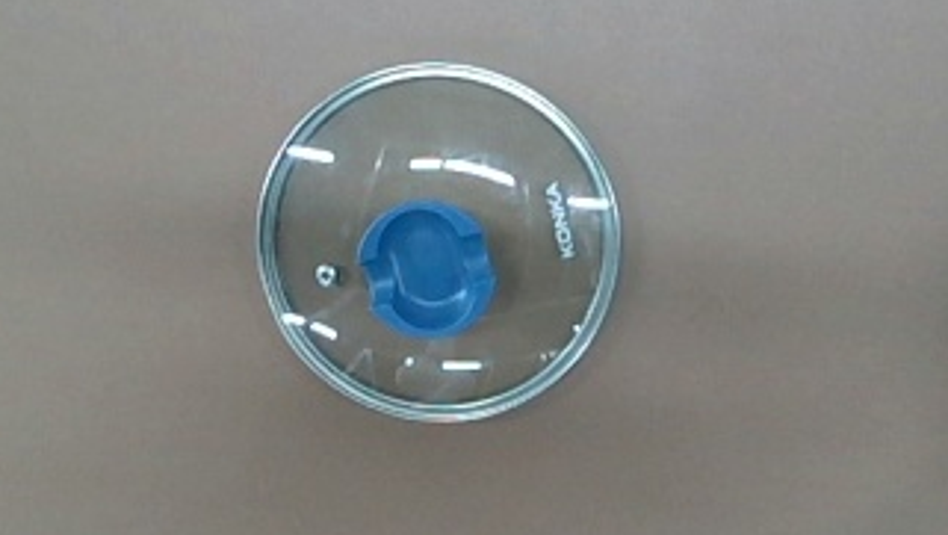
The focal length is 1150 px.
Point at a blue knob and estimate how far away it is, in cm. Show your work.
Pixel: (420, 252)
Edges: (410, 202), (445, 336)
Apparent size = √((445 - 410)² + (336 - 202)²) = 138 px
True size ≈ 6.0 cm
Distance from the camera = focal length · true size / apparent size = 1150 · 6.0 / 138 = 50.0 cm
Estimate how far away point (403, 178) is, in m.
0.54
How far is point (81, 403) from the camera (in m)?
0.57
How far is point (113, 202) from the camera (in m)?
0.55
